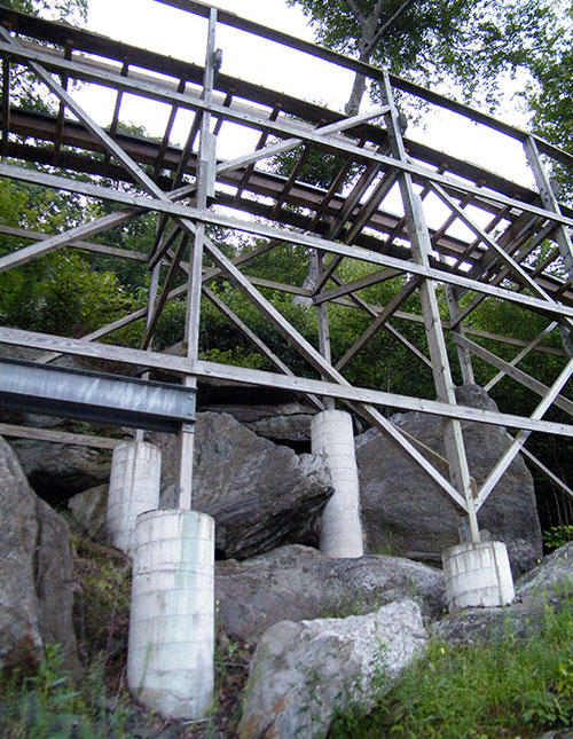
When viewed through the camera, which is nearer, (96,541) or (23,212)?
(96,541)

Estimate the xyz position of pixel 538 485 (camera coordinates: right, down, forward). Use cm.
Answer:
(552, 254, 1411)

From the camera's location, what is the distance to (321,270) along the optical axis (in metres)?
11.6

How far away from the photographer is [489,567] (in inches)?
283

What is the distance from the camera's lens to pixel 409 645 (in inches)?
210

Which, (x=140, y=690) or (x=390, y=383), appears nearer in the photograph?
(x=140, y=690)

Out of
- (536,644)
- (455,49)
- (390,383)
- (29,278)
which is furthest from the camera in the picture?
(455,49)

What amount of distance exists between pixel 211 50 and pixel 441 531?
25.8 ft

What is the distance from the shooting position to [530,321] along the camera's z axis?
15.0 metres

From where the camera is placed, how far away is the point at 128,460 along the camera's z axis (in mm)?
8586

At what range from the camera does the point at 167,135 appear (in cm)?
971

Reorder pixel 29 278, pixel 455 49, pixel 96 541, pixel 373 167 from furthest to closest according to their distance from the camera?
pixel 455 49 > pixel 29 278 > pixel 373 167 > pixel 96 541

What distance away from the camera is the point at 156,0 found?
861 cm

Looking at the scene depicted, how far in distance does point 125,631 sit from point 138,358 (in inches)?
107

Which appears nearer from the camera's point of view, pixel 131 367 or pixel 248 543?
pixel 248 543

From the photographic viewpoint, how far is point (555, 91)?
1872 centimetres

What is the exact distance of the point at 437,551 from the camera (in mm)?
9883

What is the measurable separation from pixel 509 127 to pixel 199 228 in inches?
252

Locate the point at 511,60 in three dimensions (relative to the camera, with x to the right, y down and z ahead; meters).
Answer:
(7.17, -9.85, 20.48)

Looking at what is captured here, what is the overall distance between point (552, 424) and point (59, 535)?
675 cm

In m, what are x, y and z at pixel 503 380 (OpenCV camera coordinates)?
(5.24, 0.28, 15.53)

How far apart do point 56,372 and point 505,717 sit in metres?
4.78

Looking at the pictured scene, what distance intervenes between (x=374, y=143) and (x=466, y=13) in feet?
41.2
